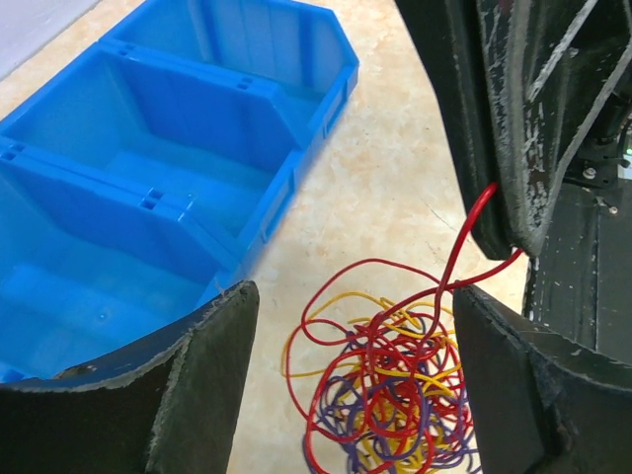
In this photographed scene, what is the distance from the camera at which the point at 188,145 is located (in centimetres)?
52.4

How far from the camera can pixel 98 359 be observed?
3.41 inches

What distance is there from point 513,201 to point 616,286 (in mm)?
409

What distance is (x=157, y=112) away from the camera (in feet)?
1.63

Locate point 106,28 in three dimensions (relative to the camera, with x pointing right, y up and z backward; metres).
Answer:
(-0.313, 0.314, -0.665)

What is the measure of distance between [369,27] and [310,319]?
1.589 feet

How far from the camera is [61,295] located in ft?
1.39

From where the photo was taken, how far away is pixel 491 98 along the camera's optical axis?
91 mm

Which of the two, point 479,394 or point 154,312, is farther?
point 154,312

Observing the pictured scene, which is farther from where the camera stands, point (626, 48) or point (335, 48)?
point (335, 48)

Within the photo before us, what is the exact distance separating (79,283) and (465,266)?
1.253 ft

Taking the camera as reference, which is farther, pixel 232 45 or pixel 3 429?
pixel 232 45

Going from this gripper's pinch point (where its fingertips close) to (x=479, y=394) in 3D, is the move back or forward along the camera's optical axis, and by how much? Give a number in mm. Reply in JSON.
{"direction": "back", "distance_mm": 40}

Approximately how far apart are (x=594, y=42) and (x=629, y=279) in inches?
15.20

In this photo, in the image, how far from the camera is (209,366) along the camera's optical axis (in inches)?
3.92

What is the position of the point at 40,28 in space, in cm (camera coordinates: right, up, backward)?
(-40.0, 30.6, -65.5)

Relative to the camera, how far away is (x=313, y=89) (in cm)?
56.8

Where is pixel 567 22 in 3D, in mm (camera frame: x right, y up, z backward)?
(63, 54, -100)

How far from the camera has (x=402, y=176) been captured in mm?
494

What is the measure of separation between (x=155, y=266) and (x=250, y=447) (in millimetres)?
196

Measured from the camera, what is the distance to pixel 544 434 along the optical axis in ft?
0.23

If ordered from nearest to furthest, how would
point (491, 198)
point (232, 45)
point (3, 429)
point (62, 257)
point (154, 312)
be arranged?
1. point (3, 429)
2. point (491, 198)
3. point (154, 312)
4. point (62, 257)
5. point (232, 45)

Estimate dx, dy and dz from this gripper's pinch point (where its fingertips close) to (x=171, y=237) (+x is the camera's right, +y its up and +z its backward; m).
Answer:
(-0.131, 0.019, -0.213)

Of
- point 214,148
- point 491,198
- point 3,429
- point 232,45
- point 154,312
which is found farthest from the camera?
point 232,45

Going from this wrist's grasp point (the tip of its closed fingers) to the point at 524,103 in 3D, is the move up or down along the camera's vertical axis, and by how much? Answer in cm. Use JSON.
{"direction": "up", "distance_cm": 5.0}

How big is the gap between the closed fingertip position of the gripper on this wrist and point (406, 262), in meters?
0.30
